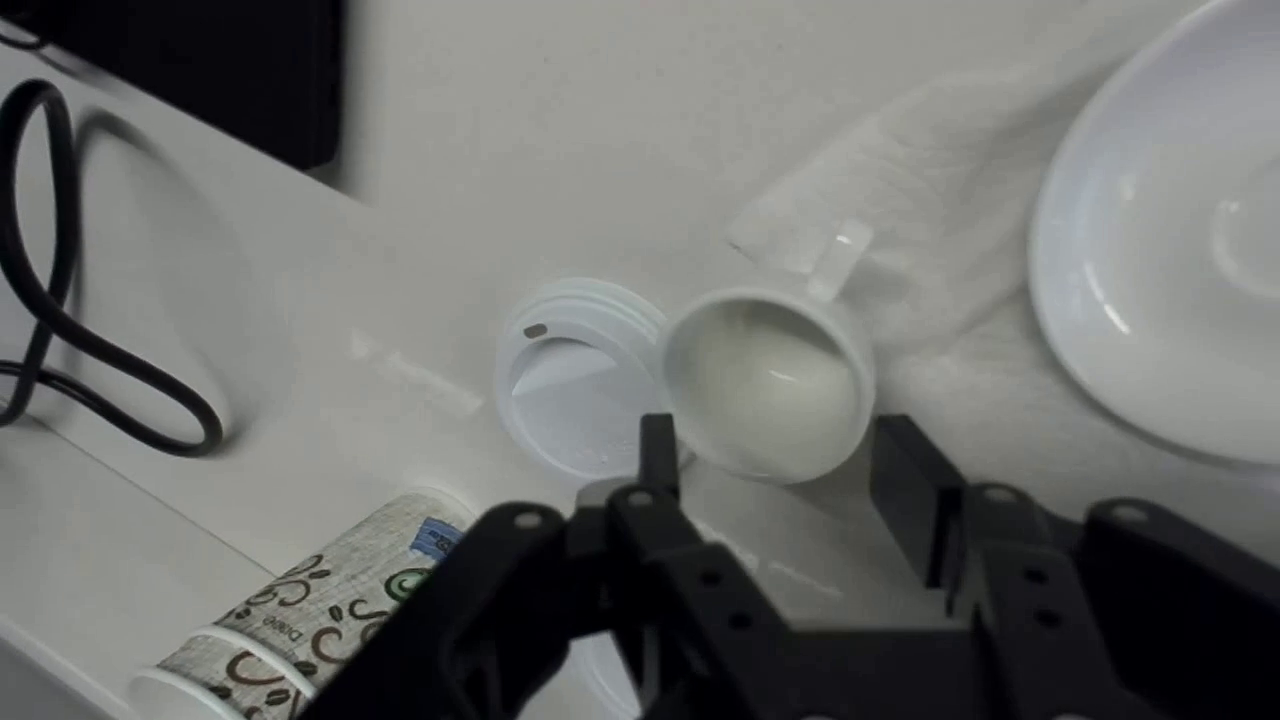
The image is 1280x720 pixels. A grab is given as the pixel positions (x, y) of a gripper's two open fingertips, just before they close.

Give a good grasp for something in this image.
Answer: [[673, 274], [906, 411]]

